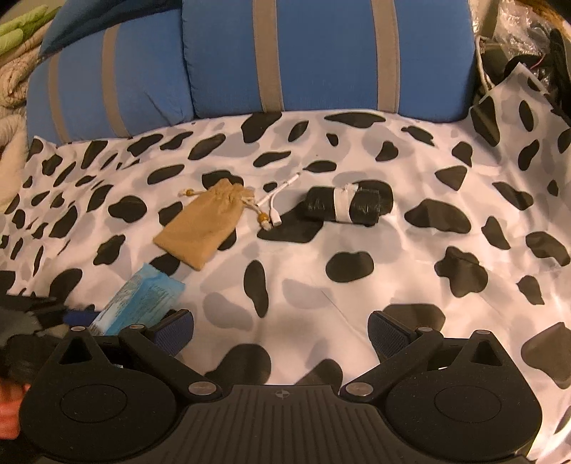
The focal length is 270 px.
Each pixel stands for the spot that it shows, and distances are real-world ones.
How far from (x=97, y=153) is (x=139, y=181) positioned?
288 mm

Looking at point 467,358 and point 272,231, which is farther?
point 272,231

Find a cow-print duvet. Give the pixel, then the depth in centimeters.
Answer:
(357, 286), 24.6 centimeters

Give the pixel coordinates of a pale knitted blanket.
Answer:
[11, 82]

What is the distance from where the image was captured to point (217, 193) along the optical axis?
0.349 metres

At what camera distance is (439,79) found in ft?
1.153

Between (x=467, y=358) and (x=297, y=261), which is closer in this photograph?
(x=467, y=358)

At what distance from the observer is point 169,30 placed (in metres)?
0.397

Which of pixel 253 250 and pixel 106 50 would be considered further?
pixel 106 50

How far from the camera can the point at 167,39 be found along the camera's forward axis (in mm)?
406

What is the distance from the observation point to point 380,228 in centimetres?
28.6

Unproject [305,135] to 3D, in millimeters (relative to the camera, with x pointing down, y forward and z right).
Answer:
(-190, 421, 39)

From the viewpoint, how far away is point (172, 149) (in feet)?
1.485

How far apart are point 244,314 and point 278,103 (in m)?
0.399

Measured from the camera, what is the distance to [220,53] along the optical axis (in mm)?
405

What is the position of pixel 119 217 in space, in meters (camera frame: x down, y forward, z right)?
(-0.050, 0.376, -0.265)

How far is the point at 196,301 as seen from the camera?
27.3 cm

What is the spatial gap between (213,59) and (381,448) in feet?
1.893

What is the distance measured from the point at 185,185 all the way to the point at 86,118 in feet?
1.396
